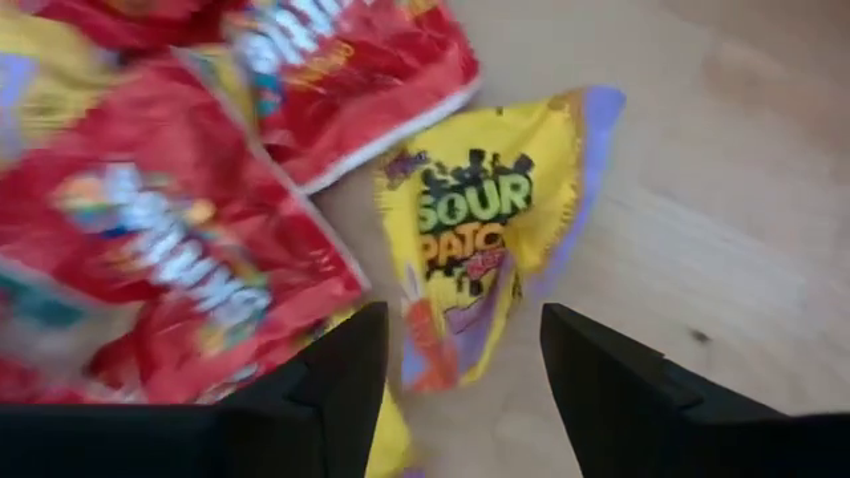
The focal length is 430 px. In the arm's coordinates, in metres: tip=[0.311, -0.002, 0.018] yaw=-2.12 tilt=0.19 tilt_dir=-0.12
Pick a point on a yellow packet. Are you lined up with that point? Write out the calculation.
Yellow packet: at (485, 246)
Going straight down, the gripper lands at: (469, 301)
Error right in the picture ≈ 0.004 m
Error up in the picture ≈ 0.016 m
Picture right, in the arm's axes = (cos(yaw), sin(yaw)) = (cos(-2.12), sin(-2.12)) = (-0.522, -0.853)
Picture up, in the arm's axes = (-sin(yaw), cos(yaw)) = (0.853, -0.522)
Move = error right * picture right + error up * picture up = 0.004 * (-0.522, -0.853) + 0.016 * (0.853, -0.522) = (0.012, -0.012) m
Target = tip + move = (0.311, -0.002) + (0.012, -0.012) = (0.323, -0.014) m
Length of the move = sqrt(0.012^2 + (-0.012)^2) = 0.017 m
Lined up (within 0.02 m)? 0.017 < 0.02, so yes
